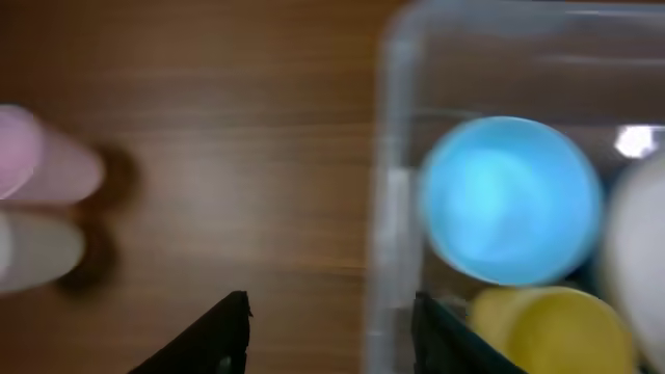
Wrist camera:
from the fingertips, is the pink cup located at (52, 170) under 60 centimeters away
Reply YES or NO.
YES
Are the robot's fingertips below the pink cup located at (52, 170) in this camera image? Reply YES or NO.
YES
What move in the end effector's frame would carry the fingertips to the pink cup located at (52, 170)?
24 centimeters to the left, 4 centimeters down, 20 centimeters forward
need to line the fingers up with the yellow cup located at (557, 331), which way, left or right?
right
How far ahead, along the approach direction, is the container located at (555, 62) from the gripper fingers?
18 centimeters
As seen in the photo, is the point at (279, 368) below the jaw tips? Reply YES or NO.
YES
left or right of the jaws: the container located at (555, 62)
right
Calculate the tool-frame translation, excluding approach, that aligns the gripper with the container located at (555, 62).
16 centimeters to the right, 5 centimeters up
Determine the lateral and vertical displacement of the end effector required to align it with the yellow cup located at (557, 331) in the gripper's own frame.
13 centimeters to the right, 9 centimeters down
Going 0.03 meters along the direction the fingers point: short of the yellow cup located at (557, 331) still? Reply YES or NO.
YES
